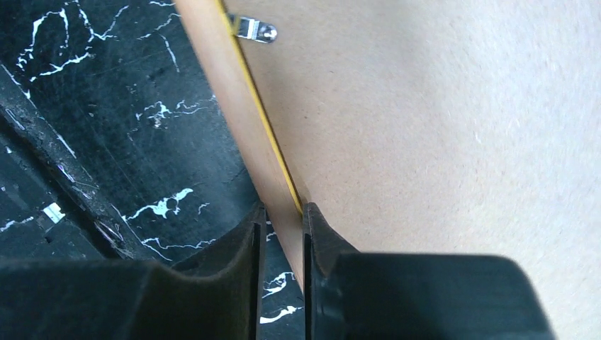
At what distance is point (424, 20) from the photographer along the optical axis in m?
0.128

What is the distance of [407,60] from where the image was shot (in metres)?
0.134

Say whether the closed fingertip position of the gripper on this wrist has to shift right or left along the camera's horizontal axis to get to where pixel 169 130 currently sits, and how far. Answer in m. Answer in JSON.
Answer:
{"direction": "left", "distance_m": 0.057}

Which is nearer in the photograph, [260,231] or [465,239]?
[260,231]

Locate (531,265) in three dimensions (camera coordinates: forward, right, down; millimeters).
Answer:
(177, 134, 54)

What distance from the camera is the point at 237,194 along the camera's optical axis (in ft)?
0.538

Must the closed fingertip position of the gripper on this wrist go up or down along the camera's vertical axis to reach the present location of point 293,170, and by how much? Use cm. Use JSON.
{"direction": "up", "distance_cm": 1.9}

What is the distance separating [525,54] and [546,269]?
0.412ft

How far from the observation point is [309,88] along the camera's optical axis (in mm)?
137

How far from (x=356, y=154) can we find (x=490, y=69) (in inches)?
2.75

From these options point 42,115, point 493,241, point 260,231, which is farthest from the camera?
point 493,241

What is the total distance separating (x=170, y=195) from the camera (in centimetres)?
16.4

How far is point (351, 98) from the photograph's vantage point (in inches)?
5.48

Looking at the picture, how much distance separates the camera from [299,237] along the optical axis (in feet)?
0.517

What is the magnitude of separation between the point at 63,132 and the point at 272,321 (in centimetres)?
16.0

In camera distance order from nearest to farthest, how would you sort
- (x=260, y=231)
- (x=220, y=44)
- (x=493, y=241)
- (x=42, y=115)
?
(x=260, y=231) → (x=220, y=44) → (x=42, y=115) → (x=493, y=241)

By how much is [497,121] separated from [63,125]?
0.691 ft

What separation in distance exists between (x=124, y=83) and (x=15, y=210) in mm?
103

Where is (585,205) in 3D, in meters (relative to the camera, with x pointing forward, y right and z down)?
(0.162, 0.152, 0.017)

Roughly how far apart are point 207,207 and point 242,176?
2.7cm

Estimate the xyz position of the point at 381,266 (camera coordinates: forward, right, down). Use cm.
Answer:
(3.3, 0.9, 1.0)

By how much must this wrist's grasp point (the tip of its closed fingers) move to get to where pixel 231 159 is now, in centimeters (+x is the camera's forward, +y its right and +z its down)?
(0.7, -2.8, -2.5)

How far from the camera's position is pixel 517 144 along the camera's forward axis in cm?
14.9

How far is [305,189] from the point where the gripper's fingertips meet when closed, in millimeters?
15

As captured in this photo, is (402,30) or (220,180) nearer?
(402,30)

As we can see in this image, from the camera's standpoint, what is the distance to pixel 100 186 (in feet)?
0.532
